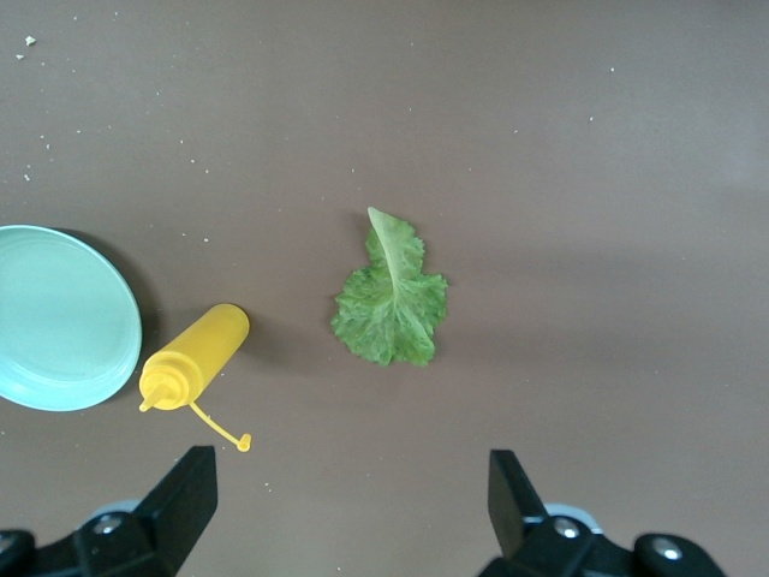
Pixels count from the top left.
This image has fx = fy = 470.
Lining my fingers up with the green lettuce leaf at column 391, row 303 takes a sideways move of 0.017 m to the right.
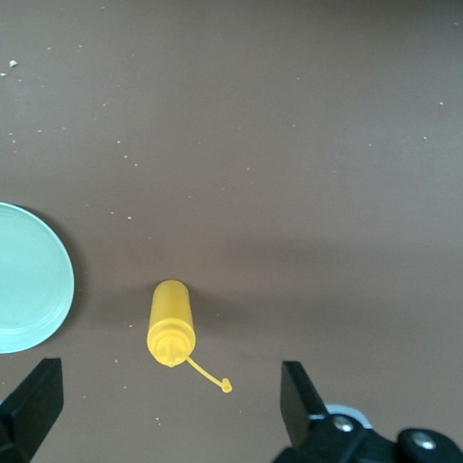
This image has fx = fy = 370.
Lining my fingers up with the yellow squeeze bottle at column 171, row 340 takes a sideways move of 0.015 m to the left.
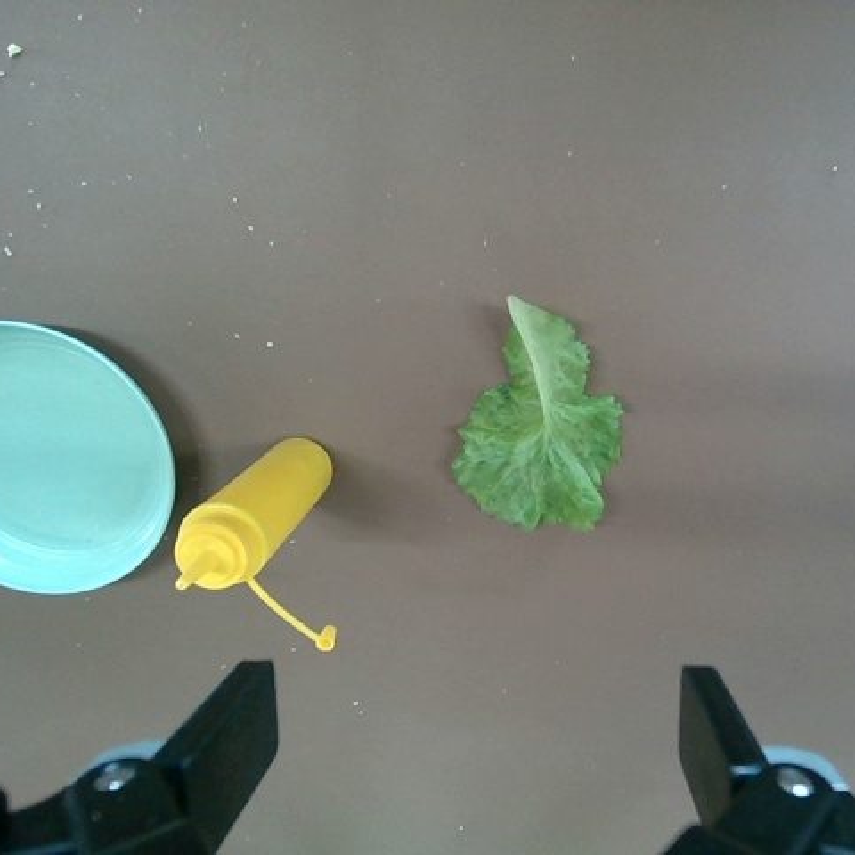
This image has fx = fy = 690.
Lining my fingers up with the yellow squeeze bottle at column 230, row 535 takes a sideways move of 0.142 m to the left.
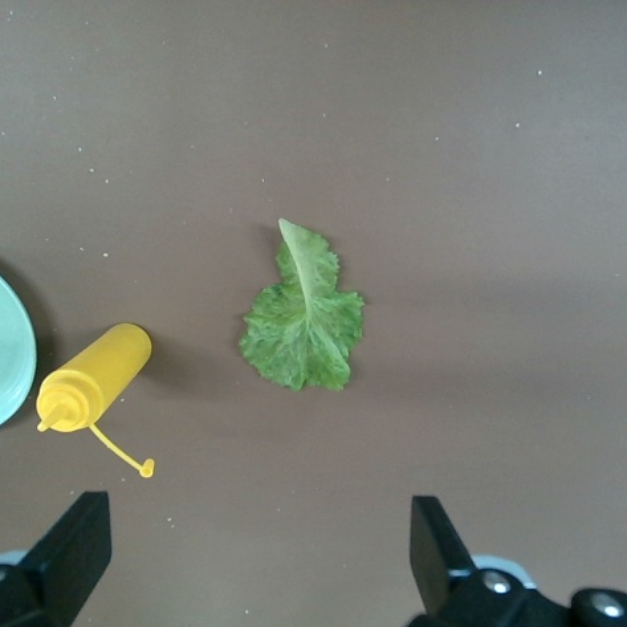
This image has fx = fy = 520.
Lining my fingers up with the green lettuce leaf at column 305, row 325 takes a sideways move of 0.020 m to the right.
